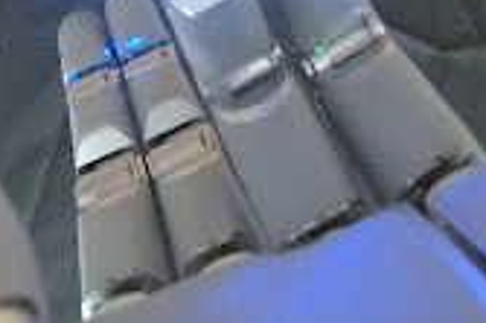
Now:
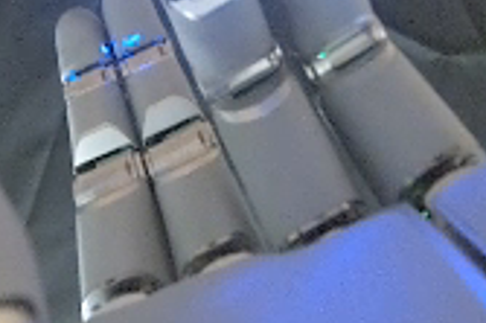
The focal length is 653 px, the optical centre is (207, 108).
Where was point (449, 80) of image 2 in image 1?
[448, 76]
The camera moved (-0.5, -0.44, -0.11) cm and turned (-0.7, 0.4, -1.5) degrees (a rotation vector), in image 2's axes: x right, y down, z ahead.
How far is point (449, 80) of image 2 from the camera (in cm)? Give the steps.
Same point in image 1: (448, 76)
Lens distortion: small
Corrected for the turn = (448, 76) rotated by (0.7, -0.4, 1.5) degrees = (444, 74)
Shift in y = 74 − 80 = -6 px, too small to triangulate
Depth by eye ≈ 53.3 cm
